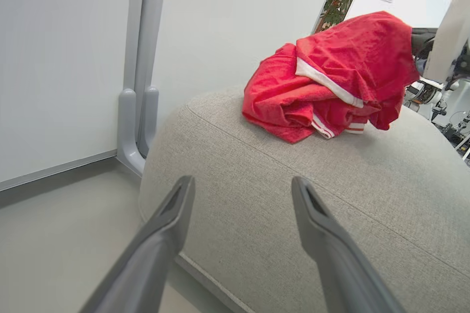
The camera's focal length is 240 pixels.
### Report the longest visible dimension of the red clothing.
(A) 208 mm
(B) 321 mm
A

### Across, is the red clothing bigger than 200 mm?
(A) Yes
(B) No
B

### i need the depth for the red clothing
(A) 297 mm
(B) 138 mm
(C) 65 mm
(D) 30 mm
A

